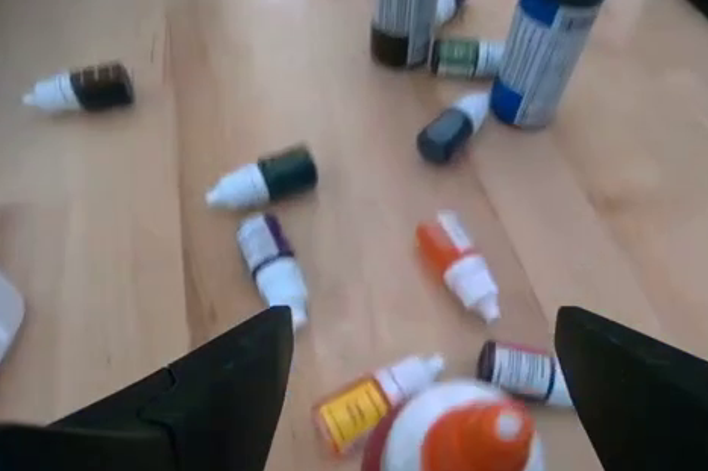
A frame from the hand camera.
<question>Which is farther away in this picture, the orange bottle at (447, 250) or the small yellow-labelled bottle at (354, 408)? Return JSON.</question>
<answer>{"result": "orange bottle"}</answer>
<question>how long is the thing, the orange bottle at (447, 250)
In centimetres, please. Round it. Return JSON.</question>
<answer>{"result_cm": 5}</answer>
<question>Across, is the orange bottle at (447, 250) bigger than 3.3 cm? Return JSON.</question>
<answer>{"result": false}</answer>
